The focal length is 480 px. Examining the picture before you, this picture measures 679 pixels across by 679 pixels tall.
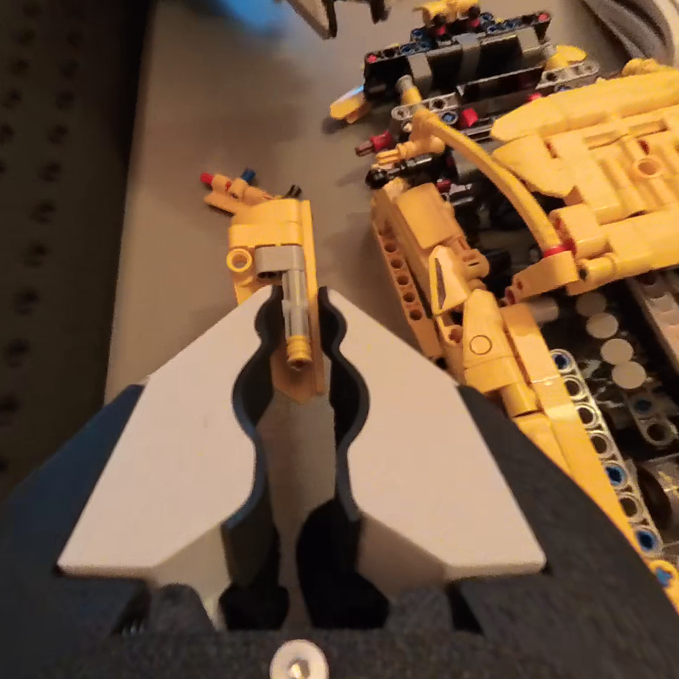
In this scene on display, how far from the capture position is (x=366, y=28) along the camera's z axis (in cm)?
26.1

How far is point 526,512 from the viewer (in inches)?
2.85

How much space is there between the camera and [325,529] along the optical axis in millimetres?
164

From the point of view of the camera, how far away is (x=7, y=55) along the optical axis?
22.5cm

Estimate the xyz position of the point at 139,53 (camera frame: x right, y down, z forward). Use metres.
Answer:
(-0.111, -0.157, 0.256)

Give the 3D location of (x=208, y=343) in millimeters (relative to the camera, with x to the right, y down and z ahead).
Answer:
(-30, 1, 106)

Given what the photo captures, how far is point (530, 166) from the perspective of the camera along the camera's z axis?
0.451 ft

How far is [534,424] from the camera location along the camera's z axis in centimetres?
13.0

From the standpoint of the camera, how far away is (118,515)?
6.8cm

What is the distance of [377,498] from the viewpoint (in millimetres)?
73

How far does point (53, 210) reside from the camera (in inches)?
7.62

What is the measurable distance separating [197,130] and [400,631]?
240 mm

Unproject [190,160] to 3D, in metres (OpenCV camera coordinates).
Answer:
(-0.074, -0.087, 0.228)
